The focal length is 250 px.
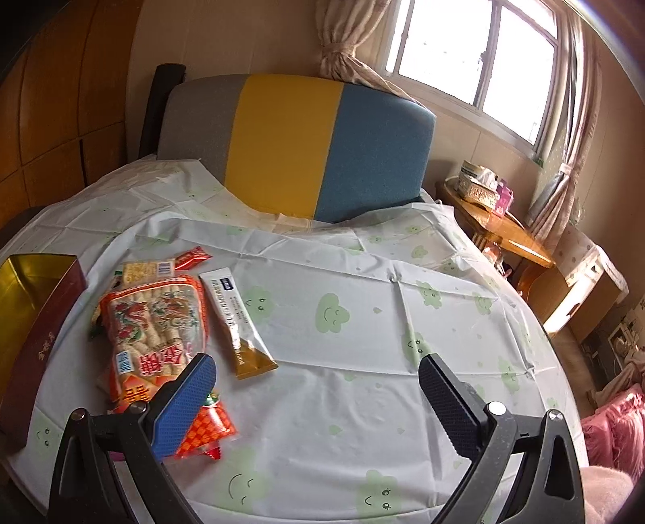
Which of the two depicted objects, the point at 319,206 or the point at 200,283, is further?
the point at 319,206

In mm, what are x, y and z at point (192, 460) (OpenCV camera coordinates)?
(-107, 155, 153)

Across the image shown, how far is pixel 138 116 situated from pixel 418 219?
1563mm

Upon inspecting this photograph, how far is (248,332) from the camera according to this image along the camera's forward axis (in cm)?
26.4

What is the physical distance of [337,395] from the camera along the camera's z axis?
23.8 cm

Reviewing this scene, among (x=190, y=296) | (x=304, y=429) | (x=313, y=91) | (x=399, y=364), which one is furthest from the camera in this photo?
(x=313, y=91)

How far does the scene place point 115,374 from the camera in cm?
14.1

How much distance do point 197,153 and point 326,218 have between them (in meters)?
0.59

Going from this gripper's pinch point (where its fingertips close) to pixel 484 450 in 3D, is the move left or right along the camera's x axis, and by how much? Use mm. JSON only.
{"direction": "right", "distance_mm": 45}

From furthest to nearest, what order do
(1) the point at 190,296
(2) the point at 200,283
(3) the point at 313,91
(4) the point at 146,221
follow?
(3) the point at 313,91
(4) the point at 146,221
(2) the point at 200,283
(1) the point at 190,296

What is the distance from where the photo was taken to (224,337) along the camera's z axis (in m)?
0.26

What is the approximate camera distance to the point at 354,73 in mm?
671

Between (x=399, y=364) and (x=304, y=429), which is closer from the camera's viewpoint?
(x=304, y=429)

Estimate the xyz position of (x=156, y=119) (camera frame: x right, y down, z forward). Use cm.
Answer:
(-73.9, -75.1, 78.1)

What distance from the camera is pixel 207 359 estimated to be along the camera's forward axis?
0.334 feet

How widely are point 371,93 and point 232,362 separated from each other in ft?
3.09

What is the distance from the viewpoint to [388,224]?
80.8 centimetres

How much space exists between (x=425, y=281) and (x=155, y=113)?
1.27 m

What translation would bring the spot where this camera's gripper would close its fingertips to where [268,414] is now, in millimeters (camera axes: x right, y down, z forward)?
(-46, 90, 79)

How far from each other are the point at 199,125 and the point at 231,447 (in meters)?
1.04

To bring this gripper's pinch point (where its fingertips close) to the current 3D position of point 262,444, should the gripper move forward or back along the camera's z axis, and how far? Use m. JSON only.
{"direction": "forward", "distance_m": 0.054}

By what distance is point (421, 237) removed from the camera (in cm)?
67.6

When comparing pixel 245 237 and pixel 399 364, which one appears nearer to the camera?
pixel 399 364

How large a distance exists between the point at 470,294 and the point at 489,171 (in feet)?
2.64

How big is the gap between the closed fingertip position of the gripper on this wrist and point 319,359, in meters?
0.15

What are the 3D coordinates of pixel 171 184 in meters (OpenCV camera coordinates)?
(-0.412, -0.277, 0.579)

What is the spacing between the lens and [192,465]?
149mm
